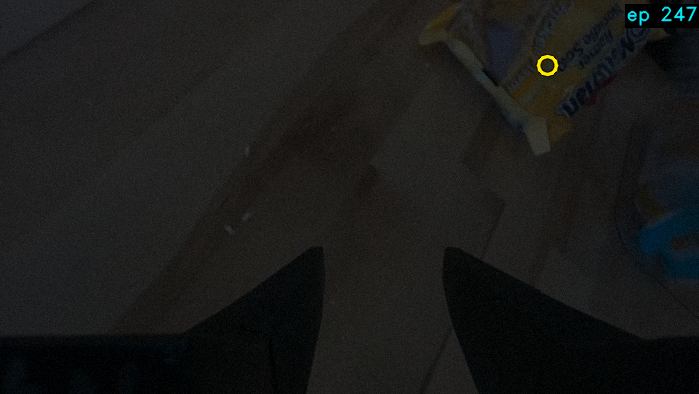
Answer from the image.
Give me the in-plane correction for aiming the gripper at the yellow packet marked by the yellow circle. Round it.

Depth aside, aligning with the yellow packet marked by the yellow circle needs a move of 4 inches to the right and 2 inches up.

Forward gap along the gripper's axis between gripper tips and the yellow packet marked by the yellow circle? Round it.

The gripper's remaining advance to be level with the yellow packet marked by the yellow circle is 5 inches.

